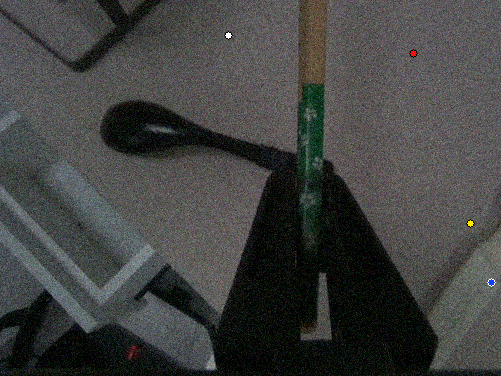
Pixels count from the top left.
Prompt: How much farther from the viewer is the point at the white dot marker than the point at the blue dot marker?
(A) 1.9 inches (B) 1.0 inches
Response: (A) 1.9 inches

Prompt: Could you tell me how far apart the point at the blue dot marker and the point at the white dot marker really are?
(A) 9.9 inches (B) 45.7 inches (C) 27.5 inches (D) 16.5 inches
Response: (A) 9.9 inches

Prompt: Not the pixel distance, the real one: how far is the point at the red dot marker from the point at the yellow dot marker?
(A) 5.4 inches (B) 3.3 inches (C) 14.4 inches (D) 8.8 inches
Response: (A) 5.4 inches

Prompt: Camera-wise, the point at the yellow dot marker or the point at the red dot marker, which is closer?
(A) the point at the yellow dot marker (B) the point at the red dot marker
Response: (A) the point at the yellow dot marker

